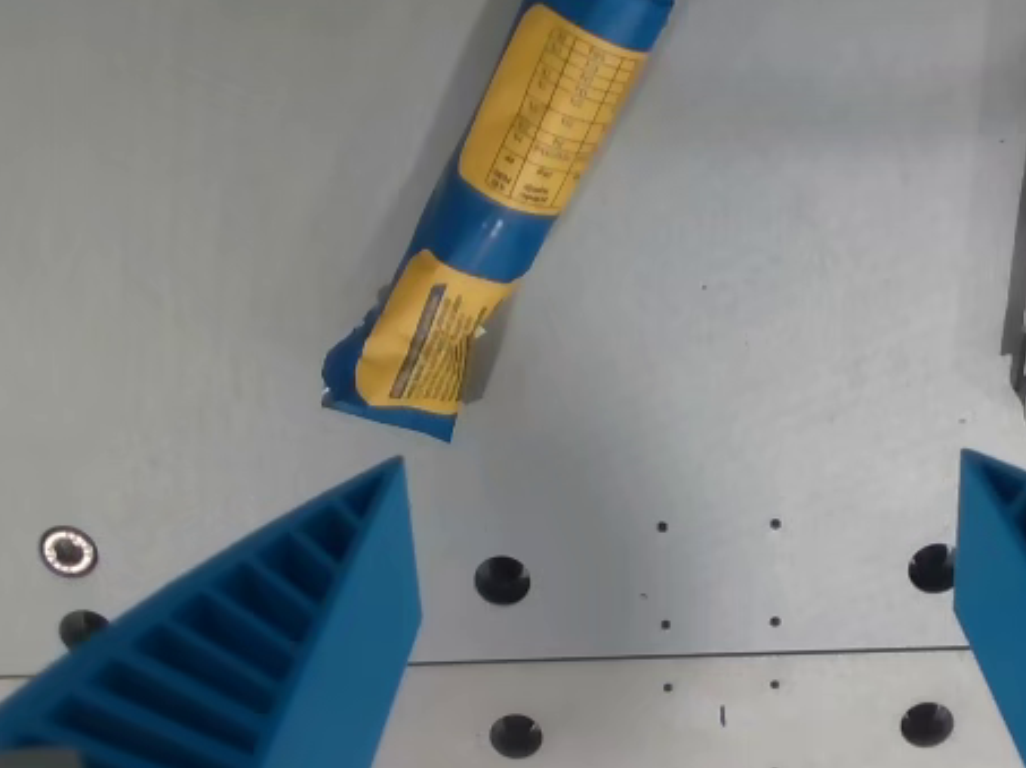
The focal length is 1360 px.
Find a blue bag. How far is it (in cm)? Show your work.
Location: (519, 175)
Edge pixels: (462, 143), (570, 199)
Span in the image = √((570 - 462)² + (199 - 143)²) = 122 px
Real span ≈ 3.1 cm
Depth = focal length · real span / span in the image = 1360 · 3.1 / 122 = 34.6 cm
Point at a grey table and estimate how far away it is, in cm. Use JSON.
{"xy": [825, 302], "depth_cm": 40.8}
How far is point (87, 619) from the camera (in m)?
0.449
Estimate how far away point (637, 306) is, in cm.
40.8
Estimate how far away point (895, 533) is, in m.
0.444
